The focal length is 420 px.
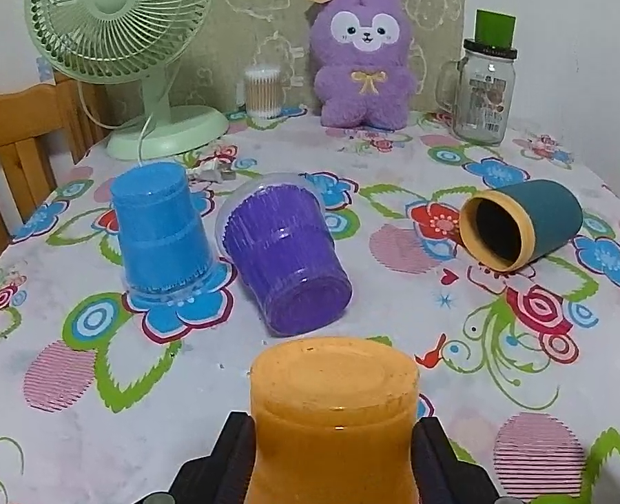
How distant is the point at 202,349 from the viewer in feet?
0.813

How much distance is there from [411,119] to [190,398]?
52.3 centimetres

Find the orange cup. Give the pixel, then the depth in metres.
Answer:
(334, 473), 0.098 metres

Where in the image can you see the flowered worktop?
(565, 357)

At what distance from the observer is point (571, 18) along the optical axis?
0.537 metres

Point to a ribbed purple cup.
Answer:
(286, 261)

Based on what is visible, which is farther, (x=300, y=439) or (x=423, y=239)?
(x=423, y=239)

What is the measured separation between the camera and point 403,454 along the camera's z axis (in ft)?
0.344

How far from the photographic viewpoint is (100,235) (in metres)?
0.361

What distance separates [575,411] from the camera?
19.9 centimetres

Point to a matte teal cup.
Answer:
(521, 232)

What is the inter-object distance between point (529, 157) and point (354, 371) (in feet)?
1.688

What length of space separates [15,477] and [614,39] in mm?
951

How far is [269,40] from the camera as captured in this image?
1.915ft

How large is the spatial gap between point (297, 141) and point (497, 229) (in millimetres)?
284

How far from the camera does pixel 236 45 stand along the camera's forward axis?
585 millimetres

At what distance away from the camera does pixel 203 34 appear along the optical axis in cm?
56.9

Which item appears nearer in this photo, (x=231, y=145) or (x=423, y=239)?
(x=423, y=239)

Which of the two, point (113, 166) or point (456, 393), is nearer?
point (456, 393)

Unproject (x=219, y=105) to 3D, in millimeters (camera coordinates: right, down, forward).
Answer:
(-144, -237, 639)

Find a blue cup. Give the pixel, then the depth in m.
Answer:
[161,235], 0.264 m

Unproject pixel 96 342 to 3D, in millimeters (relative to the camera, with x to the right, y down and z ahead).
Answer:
(-144, 56, 253)
